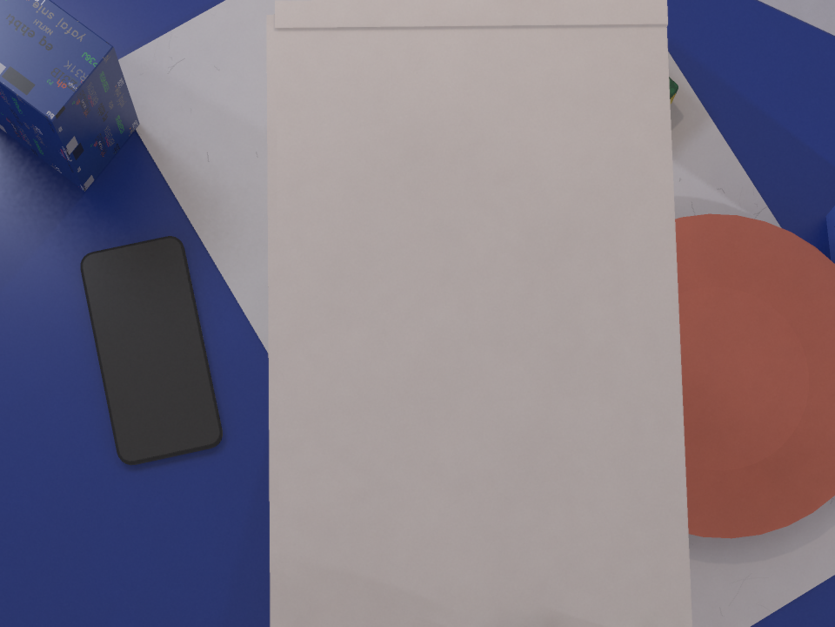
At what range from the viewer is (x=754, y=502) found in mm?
1495

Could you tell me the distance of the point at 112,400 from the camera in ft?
4.941

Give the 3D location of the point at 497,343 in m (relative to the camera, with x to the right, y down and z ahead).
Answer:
(0.033, 0.012, 0.921)

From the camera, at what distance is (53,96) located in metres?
1.376

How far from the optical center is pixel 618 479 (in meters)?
0.911

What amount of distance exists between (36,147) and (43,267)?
0.082 meters

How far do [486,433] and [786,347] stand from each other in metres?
0.652

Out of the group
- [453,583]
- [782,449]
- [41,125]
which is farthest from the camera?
[782,449]

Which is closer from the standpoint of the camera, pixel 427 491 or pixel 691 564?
pixel 427 491

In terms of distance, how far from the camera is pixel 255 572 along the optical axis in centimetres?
149.4

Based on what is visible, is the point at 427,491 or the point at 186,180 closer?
the point at 427,491

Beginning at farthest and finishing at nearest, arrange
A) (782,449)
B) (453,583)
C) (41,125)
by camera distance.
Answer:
(782,449) > (41,125) > (453,583)

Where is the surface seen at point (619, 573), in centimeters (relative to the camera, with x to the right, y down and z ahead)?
(8.1, 10.4, 90.4)

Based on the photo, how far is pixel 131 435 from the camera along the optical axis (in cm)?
150.2

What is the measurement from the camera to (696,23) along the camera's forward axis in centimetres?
157.7

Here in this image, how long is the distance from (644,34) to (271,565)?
27.0 centimetres

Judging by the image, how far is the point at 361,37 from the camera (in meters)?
0.945

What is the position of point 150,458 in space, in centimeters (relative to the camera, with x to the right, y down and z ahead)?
(-17.7, 9.6, 149.9)

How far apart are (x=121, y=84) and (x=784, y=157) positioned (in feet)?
1.502

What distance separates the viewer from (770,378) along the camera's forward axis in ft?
4.993

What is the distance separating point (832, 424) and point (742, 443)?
61 mm

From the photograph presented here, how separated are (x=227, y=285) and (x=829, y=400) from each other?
41.2 cm

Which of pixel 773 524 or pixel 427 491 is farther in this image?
pixel 773 524
